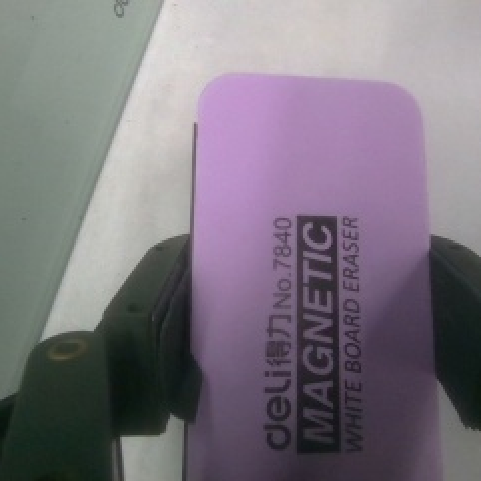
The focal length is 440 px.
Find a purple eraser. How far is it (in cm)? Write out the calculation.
Position in the image: (313, 339)
Endpoints: (193, 278), (427, 278)
Apparent size = 427 - 193 = 234 px
True size: about 4.4 cm
Distance from the camera = focal length * true size / apparent size = 440 * 4.4 / 234 = 8.3 cm
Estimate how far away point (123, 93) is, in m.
0.134
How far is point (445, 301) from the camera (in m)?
0.078
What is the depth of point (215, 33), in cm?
14.3
